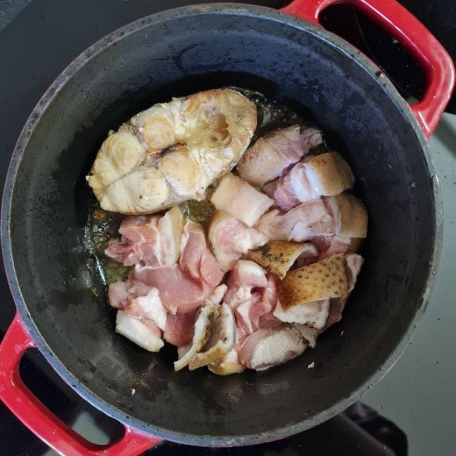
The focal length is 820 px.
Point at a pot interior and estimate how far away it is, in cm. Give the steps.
Location: (344, 129)
Edges: (180, 440), (259, 9)
Apparent span = √((259 - 180)² + (440 - 9)²) = 438 px
Actual span ≈ 24.0 cm
Depth = focal length × actual span / apparent span = 820 × 24.0 / 438 = 44.9 cm
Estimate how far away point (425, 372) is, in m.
0.488
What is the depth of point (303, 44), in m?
0.431
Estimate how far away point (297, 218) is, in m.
0.474
